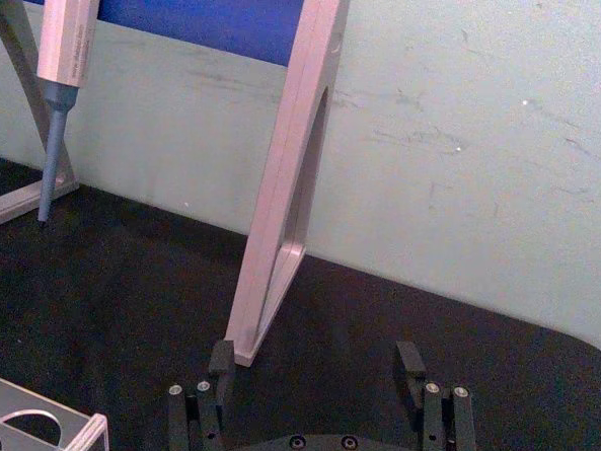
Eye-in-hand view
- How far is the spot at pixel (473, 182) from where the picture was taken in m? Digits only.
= 0.374
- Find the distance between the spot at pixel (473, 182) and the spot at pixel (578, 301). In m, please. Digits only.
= 0.167
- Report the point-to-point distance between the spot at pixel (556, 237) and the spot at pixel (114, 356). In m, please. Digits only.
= 0.397
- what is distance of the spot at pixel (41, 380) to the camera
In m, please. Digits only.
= 0.255
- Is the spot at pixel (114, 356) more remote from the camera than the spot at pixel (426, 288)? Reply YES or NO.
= NO
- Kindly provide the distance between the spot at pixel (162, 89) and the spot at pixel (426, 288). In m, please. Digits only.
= 0.347
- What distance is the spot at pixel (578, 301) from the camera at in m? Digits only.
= 0.400
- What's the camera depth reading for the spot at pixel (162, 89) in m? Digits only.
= 0.407
